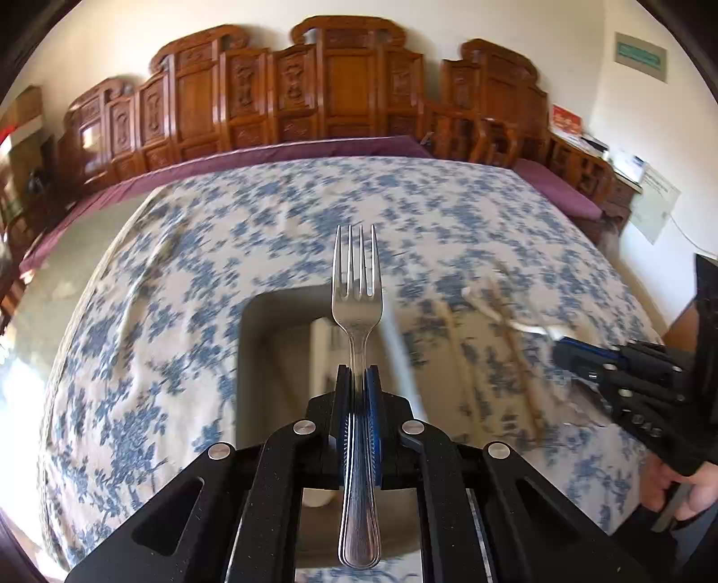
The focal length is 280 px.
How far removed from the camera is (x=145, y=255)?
344mm

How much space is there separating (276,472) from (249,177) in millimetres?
589

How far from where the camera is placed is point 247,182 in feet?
1.618

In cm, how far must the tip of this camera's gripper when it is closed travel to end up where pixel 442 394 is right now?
13.1

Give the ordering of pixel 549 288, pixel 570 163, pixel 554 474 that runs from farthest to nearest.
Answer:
pixel 570 163 → pixel 549 288 → pixel 554 474

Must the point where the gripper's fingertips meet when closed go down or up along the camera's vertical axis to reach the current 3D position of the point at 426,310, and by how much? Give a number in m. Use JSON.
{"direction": "up", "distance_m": 0.029}

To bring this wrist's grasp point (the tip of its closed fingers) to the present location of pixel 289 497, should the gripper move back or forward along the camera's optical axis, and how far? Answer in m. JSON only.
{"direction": "back", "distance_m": 0.077}

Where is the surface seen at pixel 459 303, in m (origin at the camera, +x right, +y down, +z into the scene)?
(0.115, -0.002, 0.301)

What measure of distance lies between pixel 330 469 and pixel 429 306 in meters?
0.247

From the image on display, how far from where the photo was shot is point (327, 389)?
0.694 ft

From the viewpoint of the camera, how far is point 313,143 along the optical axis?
1014 millimetres

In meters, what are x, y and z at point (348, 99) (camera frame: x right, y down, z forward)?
(-0.045, -0.914, 0.976)

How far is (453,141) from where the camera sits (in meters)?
0.835

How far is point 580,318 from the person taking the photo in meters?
0.292

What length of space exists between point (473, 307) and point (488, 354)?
6.3 cm

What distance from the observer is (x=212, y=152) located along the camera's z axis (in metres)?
1.003

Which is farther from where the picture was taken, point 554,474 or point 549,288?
point 549,288

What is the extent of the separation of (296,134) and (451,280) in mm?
1098

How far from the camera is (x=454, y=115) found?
76.2cm

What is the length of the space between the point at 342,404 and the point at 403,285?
235 mm

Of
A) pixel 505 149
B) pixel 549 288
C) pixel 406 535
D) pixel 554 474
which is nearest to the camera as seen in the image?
pixel 406 535

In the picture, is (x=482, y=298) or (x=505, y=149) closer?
(x=482, y=298)

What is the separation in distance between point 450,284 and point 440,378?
0.128 meters

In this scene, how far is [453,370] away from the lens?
0.805 feet

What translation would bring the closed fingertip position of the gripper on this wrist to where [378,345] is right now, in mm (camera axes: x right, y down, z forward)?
(18, 3, 125)

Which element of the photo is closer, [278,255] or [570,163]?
[278,255]

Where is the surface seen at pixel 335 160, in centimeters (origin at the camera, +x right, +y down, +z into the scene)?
(-5.4, -33.4, 57.6)
